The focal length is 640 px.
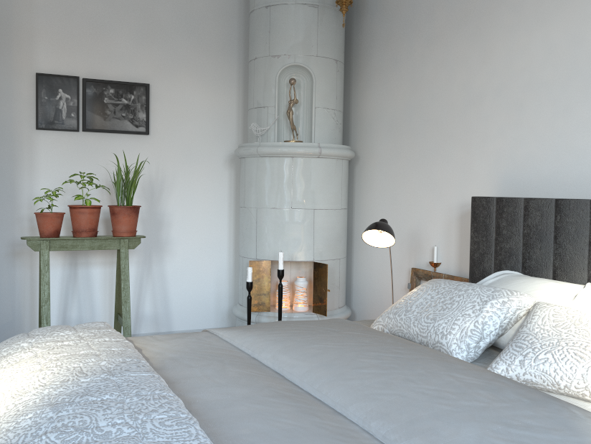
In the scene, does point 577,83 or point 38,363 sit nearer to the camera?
point 38,363

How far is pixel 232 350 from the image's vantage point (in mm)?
2047

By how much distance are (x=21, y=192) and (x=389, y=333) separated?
263cm

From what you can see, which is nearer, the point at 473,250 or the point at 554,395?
the point at 554,395

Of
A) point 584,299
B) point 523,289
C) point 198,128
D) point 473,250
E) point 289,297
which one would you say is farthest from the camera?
point 198,128

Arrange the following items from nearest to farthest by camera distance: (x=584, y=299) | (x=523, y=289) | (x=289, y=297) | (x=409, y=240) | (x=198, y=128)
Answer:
(x=584, y=299)
(x=523, y=289)
(x=409, y=240)
(x=289, y=297)
(x=198, y=128)

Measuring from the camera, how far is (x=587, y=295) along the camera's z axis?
6.76 feet

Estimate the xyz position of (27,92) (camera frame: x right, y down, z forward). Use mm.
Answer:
(-1628, -787, 3876)

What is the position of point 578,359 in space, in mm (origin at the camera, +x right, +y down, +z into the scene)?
(731, 355, 1639)

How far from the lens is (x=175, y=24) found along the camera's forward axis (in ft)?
13.9

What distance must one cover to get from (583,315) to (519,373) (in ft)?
0.87

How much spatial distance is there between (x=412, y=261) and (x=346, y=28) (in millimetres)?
1738

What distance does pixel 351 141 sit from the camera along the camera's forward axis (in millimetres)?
4332

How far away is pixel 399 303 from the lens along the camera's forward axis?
7.60 feet

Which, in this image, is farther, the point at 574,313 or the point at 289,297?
the point at 289,297

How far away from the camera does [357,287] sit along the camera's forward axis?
4.26 m

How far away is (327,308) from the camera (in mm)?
3939

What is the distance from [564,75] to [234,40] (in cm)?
241

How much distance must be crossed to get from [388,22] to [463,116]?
98 cm

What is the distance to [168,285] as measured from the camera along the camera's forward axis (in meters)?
4.30

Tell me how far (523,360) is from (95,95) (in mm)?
3194

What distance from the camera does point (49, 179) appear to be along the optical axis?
3954mm

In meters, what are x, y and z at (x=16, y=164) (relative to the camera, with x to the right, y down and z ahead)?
(-1.70, -0.35, 3.87)
